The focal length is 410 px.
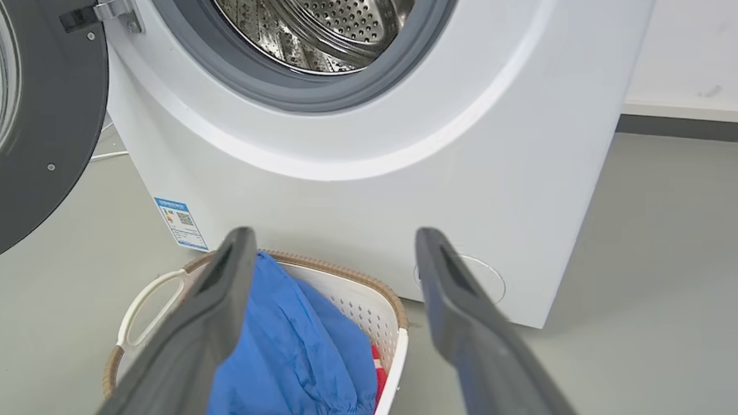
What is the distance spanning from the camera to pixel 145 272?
2.373 ft

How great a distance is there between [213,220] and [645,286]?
26.31 inches

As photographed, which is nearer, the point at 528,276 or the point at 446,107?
the point at 446,107

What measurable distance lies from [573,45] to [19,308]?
3.035 feet

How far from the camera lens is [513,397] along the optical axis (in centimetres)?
7.0

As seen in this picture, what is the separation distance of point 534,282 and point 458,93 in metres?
0.252

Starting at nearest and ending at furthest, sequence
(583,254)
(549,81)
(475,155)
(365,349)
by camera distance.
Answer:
(549,81) → (475,155) → (365,349) → (583,254)

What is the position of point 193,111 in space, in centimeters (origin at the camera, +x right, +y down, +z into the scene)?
(-23.0, -12.7, 51.7)

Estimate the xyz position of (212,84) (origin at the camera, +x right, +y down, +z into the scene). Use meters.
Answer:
(-0.191, -0.151, 0.484)

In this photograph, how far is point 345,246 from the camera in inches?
22.33

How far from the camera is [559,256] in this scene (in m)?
0.467

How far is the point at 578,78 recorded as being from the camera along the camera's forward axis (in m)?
0.344

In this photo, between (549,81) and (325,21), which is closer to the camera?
(549,81)

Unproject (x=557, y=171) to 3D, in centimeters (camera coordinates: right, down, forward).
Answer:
(17.5, -3.4, 40.2)

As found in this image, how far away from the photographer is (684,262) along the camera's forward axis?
67.0 centimetres

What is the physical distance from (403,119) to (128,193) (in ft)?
2.610

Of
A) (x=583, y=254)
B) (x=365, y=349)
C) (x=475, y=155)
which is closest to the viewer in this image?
(x=475, y=155)

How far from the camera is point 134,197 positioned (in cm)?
92.0

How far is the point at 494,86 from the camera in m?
0.379

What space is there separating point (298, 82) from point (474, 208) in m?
0.241

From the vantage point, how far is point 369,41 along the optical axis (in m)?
0.784

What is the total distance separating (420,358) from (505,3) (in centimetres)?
43.8

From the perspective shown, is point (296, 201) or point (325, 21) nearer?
point (296, 201)
